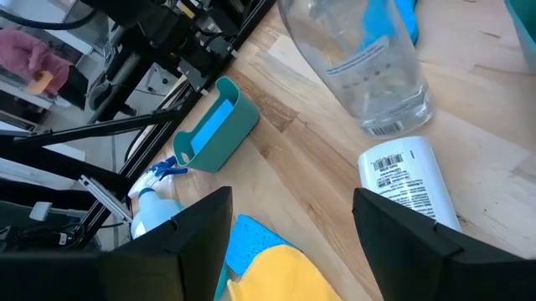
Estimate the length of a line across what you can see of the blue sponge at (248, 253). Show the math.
True span ≈ 6.6 cm
Endpoints: (235, 273), (266, 228)
Span in the image = √((266 - 235)² + (273 - 228)²) = 55 px
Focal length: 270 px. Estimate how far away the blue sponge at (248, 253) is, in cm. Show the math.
Depth = focal length · true span / span in the image = 270 · 6.6 / 55 = 32.4 cm
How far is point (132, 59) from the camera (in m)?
0.967
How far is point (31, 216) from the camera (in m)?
1.501
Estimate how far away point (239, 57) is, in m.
0.581
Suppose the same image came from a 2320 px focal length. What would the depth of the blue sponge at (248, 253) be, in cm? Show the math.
Depth = focal length · true span / span in the image = 2320 · 6.6 / 55 = 278.4 cm
